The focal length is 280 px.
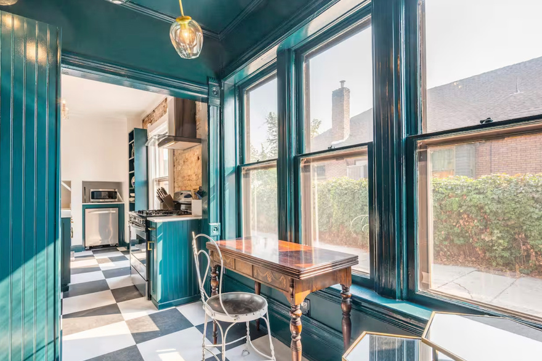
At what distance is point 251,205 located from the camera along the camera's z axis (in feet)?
10.00

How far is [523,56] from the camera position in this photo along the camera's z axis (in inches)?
52.0

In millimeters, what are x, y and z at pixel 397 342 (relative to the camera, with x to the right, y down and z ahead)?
(537, 690, 1210)

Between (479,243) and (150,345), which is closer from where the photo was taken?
(479,243)

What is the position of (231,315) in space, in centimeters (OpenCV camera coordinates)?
(-24, 82, 168)

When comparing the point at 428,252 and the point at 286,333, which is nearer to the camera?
the point at 428,252

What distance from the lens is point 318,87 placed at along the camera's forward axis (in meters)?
2.31

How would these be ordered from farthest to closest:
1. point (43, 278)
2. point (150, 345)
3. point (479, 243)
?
point (150, 345) → point (43, 278) → point (479, 243)

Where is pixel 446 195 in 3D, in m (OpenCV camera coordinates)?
(0.93, 0.08, 1.55)

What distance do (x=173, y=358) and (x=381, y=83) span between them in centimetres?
240

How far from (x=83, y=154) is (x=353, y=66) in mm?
6107

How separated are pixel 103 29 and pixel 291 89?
1.63 metres

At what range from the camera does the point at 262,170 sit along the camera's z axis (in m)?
2.87

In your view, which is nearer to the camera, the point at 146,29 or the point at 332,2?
the point at 332,2

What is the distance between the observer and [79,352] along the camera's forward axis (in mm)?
2142

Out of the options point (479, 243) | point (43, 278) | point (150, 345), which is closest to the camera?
point (479, 243)

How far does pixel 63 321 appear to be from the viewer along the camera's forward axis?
2.68 metres

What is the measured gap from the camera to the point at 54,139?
5.94 feet

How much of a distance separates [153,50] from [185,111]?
1195 millimetres

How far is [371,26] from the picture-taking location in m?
1.85

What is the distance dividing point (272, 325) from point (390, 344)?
4.87ft

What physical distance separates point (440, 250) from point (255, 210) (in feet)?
5.82

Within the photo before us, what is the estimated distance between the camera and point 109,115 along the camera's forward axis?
6.09 metres
